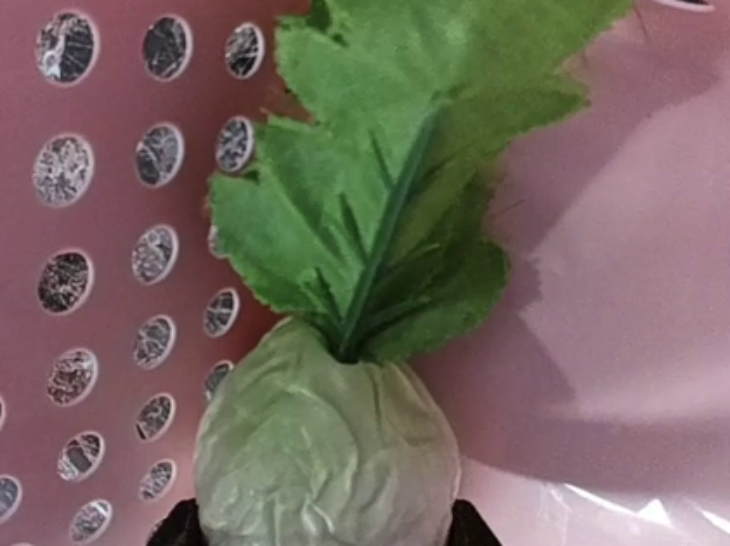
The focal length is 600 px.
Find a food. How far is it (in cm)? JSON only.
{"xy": [425, 54], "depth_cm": 5.3}
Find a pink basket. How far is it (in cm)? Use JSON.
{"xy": [668, 408], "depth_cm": 8.3}
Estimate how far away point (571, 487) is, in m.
0.10
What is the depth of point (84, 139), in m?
0.07
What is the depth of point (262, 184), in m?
0.07
